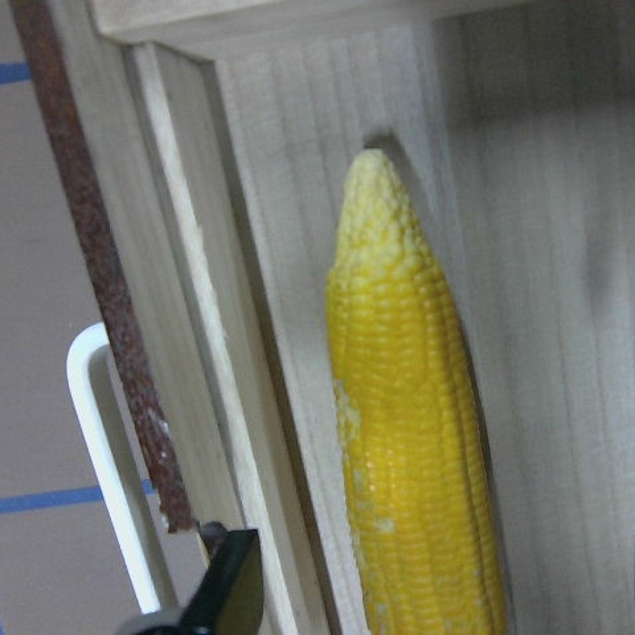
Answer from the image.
Query: Where's the white handle seen at (103, 451) relative to the claw, left or right?
Result: Left.
Query: Please report the left/right offset of the corn seen at (413, 438) from the gripper. Measure in centimeters.
Result: 0.8 cm to the left.
Query: As seen by the hand camera, should the hand move up or down to line up on the corn seen at (413, 438)?
Result: Up.
